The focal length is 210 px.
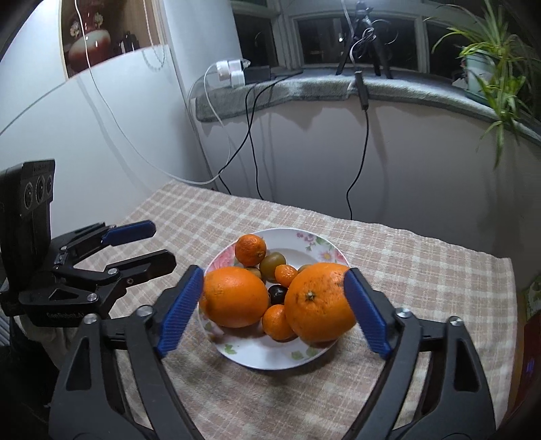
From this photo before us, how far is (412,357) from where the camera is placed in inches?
1.76

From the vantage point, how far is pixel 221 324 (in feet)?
0.59

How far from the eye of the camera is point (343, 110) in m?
0.34

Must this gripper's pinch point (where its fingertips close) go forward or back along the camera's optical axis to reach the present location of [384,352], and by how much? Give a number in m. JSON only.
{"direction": "back", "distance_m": 0.072}

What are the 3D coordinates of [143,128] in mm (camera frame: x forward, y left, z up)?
(439, 340, 225)

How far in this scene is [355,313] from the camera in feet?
0.30

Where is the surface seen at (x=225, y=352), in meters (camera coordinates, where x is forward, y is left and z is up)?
(0.167, 0.046, -0.136)

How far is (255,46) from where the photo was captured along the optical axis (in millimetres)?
788

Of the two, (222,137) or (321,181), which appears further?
(222,137)

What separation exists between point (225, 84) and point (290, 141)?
23.3 centimetres

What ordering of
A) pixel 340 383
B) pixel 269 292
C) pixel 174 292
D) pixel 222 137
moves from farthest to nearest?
pixel 222 137
pixel 269 292
pixel 340 383
pixel 174 292

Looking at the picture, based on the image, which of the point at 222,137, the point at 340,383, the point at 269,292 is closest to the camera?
the point at 340,383

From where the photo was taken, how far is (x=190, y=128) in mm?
574

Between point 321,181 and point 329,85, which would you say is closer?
point 329,85

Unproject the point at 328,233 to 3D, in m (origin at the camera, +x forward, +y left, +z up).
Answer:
(0.305, -0.085, -0.030)

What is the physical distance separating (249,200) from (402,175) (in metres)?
0.32

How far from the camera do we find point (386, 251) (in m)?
0.26

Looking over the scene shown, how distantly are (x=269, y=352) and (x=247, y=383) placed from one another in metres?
0.05

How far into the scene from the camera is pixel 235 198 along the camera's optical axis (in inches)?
16.21

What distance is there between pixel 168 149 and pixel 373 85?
1.763 ft

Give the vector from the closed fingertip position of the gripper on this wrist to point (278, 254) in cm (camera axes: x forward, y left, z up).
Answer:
(12.3, -0.7, -1.3)

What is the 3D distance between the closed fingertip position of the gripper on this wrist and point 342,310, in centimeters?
6.4

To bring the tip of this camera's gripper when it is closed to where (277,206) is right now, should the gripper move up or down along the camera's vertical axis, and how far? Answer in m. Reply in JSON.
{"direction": "up", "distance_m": 0.049}

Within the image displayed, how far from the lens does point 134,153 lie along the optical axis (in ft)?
1.43

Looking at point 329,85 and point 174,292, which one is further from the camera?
point 329,85

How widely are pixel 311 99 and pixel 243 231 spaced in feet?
0.91

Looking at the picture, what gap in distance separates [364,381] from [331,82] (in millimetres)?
444
